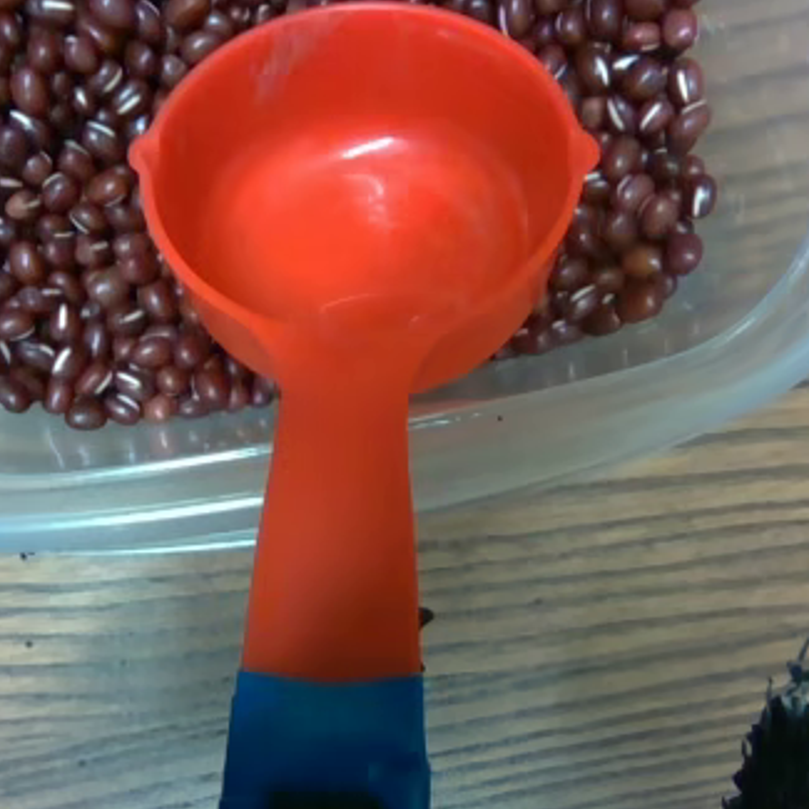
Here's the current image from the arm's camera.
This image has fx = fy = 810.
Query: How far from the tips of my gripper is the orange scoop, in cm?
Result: around 8.8 cm
